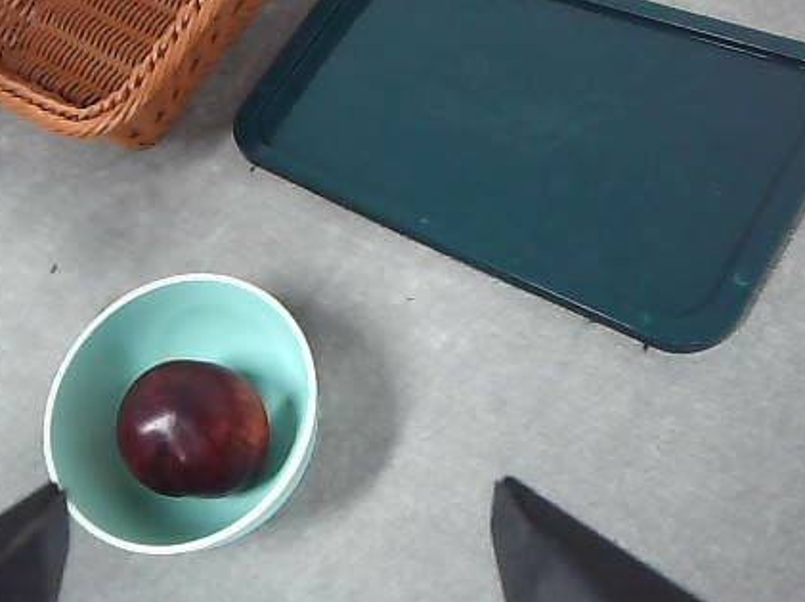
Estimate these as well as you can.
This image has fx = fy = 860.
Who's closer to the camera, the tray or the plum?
Looking at the tray and the plum, what sits nearer the lens is the plum.
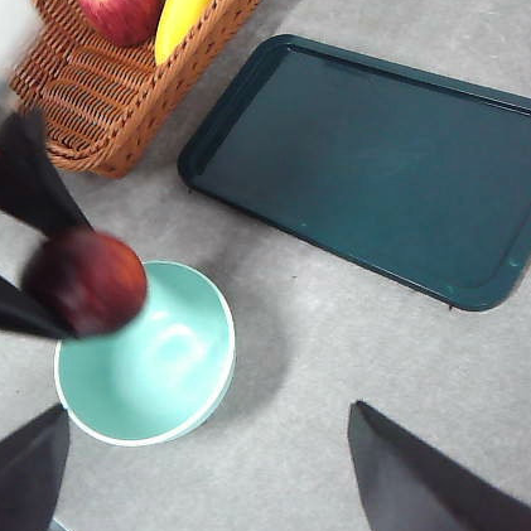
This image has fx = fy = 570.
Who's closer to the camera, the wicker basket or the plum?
Looking at the wicker basket and the plum, what sits nearer the lens is the plum.
